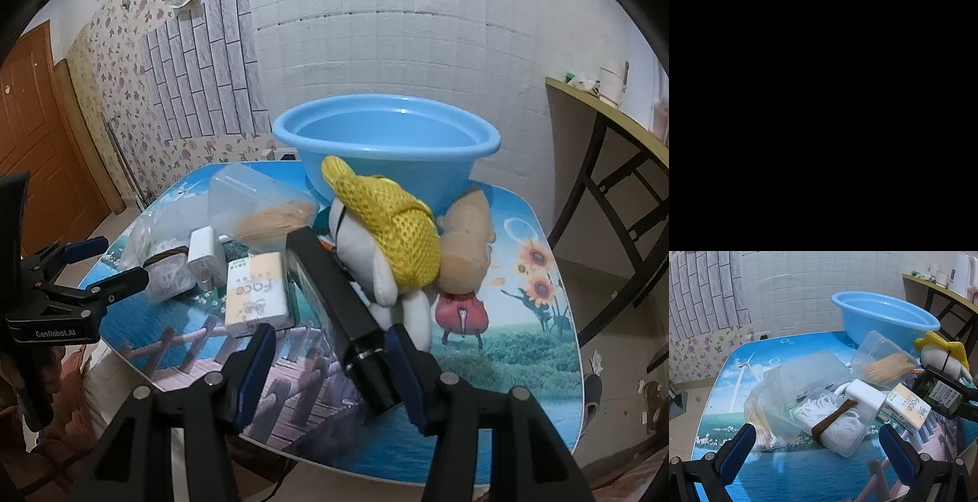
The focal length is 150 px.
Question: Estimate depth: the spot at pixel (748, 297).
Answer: 0.604 meters

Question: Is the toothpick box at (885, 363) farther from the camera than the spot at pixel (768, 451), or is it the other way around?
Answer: The toothpick box at (885, 363)

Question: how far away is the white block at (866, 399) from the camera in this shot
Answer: 0.152 meters

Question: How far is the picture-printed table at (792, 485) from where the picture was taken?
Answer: 0.114 meters

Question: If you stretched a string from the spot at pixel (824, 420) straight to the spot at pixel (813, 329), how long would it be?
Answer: 0.748 meters

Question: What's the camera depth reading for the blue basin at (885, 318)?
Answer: 0.193 meters

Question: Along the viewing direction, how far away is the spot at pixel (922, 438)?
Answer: 0.147 meters

